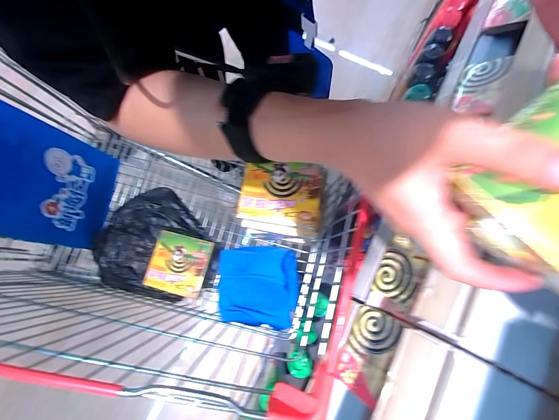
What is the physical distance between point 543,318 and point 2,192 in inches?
33.78

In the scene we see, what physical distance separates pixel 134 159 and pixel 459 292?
0.822m

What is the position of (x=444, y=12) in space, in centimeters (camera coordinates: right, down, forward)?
(46.7, -55.7, 76.1)

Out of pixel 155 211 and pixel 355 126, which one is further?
pixel 155 211

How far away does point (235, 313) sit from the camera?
58.7 cm

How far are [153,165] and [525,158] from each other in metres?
0.809

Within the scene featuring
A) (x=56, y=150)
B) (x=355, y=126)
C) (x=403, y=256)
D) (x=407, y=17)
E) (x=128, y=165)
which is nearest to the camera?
(x=355, y=126)

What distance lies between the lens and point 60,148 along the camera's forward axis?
2.011 ft

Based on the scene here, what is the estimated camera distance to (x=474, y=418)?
23.3 centimetres

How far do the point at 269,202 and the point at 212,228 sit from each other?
0.272m

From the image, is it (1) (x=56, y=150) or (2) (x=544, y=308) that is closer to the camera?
(2) (x=544, y=308)

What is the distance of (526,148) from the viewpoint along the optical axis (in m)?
0.136

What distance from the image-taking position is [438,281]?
27.8 cm

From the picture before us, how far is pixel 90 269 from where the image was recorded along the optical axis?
0.722m

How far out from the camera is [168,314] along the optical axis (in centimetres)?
55.0

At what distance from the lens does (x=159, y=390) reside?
30.4cm

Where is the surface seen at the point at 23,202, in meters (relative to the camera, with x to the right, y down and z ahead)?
(-0.575, -0.016, 0.606)

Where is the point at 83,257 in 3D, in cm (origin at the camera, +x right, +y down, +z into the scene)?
(-52.8, 12.7, 72.5)

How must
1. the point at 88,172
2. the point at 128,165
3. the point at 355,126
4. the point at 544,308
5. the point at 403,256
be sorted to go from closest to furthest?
the point at 355,126, the point at 544,308, the point at 403,256, the point at 88,172, the point at 128,165

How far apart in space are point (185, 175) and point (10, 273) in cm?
45.5

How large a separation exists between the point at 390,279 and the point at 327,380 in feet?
0.870

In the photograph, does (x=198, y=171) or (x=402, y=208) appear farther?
(x=198, y=171)

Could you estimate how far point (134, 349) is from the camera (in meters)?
0.374
